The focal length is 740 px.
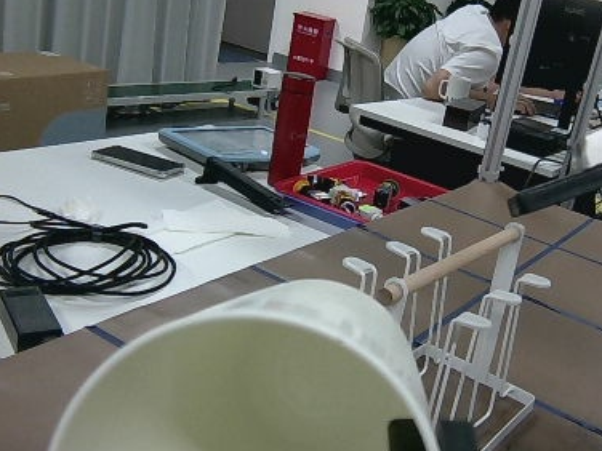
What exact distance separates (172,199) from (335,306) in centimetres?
117.1

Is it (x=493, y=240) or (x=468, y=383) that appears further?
(x=468, y=383)

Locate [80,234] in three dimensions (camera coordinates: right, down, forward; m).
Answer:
(-0.316, 0.012, 1.118)

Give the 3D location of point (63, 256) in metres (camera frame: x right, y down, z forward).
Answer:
(-0.324, 0.042, 1.066)

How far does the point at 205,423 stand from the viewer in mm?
205

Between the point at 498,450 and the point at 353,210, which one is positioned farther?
the point at 353,210

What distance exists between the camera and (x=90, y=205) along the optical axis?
1236mm

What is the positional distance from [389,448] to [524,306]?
86.5cm

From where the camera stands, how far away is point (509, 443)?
2.227 feet

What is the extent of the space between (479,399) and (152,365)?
0.611 m

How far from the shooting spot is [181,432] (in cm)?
19.8

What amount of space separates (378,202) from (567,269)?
42.9 centimetres

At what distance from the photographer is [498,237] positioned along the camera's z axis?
2.231 ft

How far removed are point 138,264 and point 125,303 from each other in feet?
0.317

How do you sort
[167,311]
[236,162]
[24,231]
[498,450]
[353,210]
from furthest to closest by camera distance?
[236,162], [353,210], [24,231], [167,311], [498,450]

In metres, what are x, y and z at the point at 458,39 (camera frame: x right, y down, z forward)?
(0.579, -0.688, 2.673)

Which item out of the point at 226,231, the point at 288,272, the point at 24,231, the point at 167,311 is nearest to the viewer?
the point at 167,311

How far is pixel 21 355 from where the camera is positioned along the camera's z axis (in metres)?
0.704

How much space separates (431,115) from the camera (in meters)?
2.430

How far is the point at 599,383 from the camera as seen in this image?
31.61 inches

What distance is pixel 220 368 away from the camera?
0.209 meters

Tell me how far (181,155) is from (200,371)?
1.375 metres

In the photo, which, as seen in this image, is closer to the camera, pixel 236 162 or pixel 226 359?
pixel 226 359
